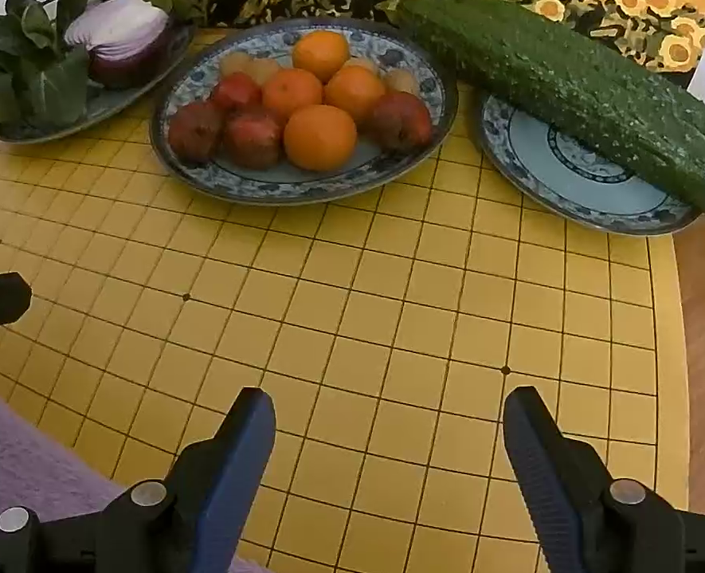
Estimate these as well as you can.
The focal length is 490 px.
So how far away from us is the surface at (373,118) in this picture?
It's about 22.7 centimeters away.
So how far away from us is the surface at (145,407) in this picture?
It's about 18.5 centimeters away.
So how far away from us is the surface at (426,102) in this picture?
It's about 25.0 centimeters away.
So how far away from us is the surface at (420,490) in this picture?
It's about 16.6 centimeters away.
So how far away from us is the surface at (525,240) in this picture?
It's about 22.2 centimeters away.
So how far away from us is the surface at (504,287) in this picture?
It's about 20.9 centimeters away.
